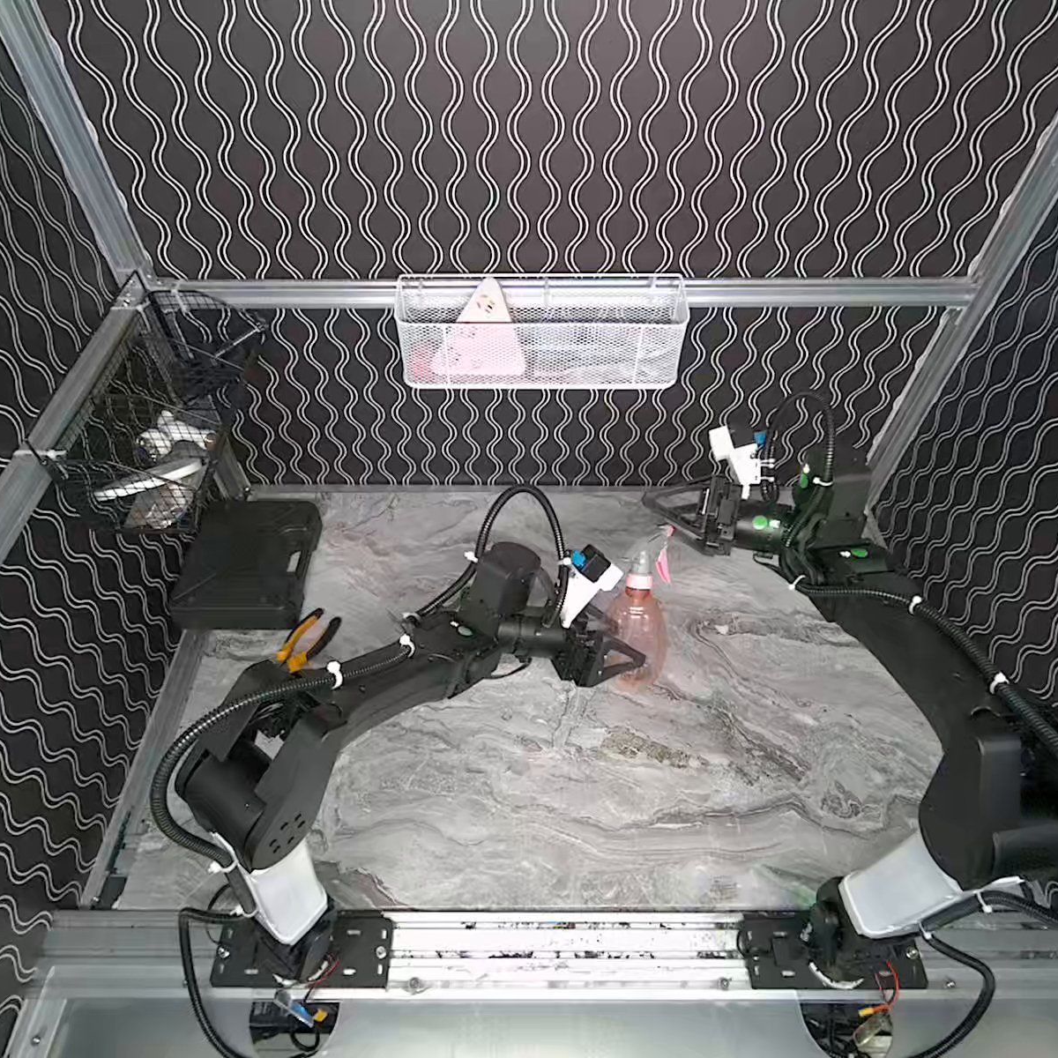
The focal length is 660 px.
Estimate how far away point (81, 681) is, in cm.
82.6
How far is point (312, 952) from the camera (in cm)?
66.1
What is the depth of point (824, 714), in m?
0.949
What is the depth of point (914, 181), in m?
0.857
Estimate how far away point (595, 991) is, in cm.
75.0
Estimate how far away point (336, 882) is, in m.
0.812
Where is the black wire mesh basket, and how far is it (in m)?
(142, 444), 0.859 m
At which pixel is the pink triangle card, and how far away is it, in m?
(480, 339), 0.916 m
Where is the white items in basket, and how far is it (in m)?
(173, 455), 0.885 m
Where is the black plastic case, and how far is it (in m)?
(248, 562), 1.058 m
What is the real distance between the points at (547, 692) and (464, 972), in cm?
36.6
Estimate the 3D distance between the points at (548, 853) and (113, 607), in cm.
67.6
